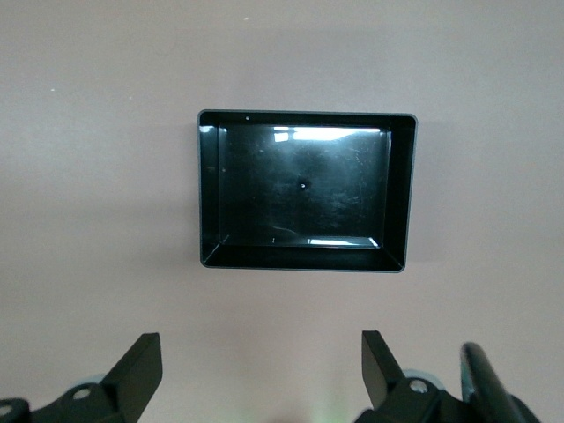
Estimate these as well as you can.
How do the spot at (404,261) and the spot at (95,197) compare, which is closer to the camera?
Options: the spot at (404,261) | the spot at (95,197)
the spot at (404,261)
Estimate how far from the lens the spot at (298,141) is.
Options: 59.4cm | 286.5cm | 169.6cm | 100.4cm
59.4cm
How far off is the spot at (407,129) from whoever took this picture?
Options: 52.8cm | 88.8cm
52.8cm
